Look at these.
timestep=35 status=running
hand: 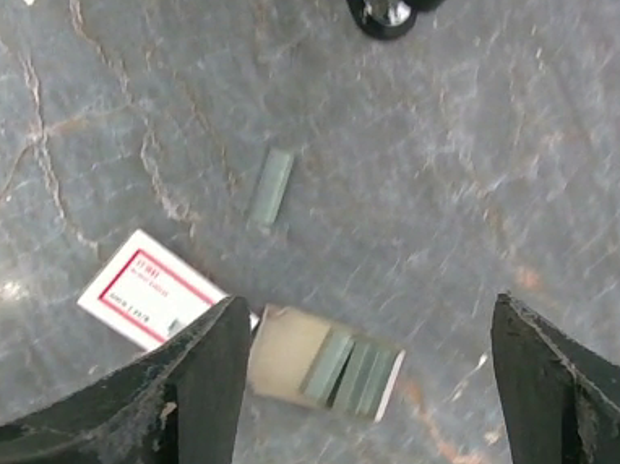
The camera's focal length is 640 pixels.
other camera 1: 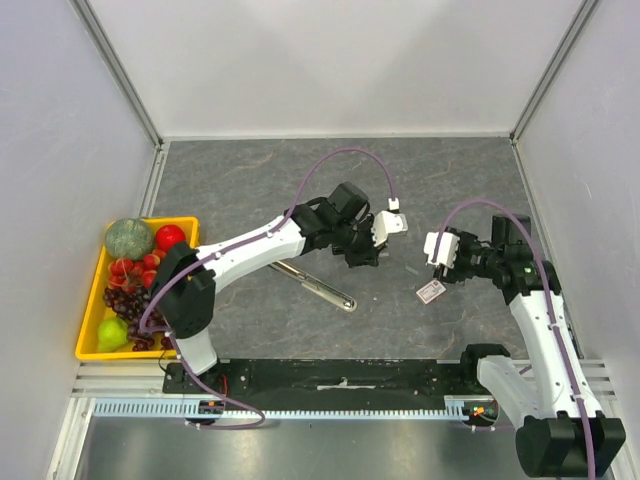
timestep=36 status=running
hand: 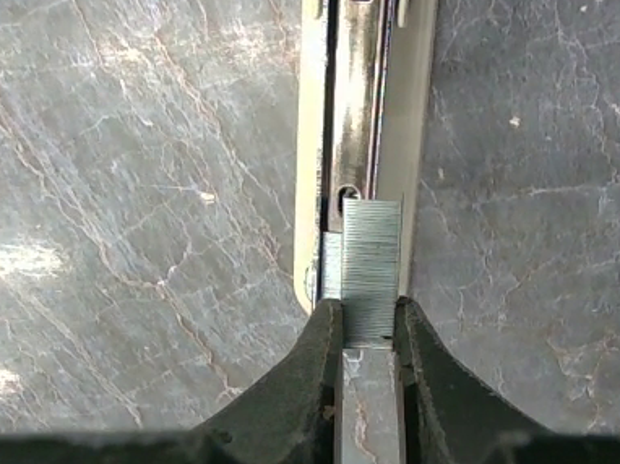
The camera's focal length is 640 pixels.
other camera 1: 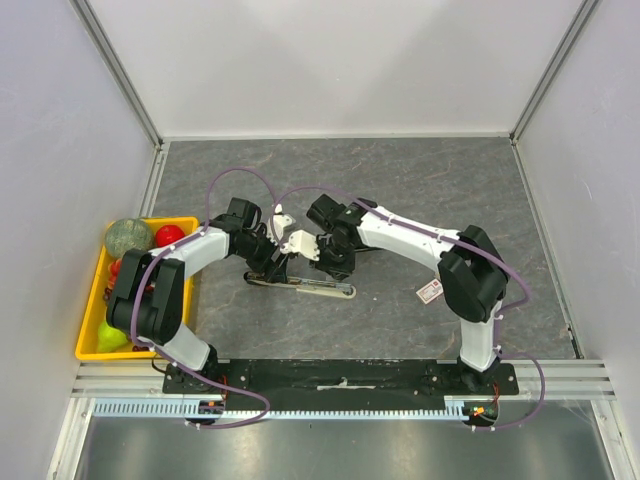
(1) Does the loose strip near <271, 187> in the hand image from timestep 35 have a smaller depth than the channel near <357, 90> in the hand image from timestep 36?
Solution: No
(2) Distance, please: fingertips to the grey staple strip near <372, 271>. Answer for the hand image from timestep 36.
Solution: 0.5 in
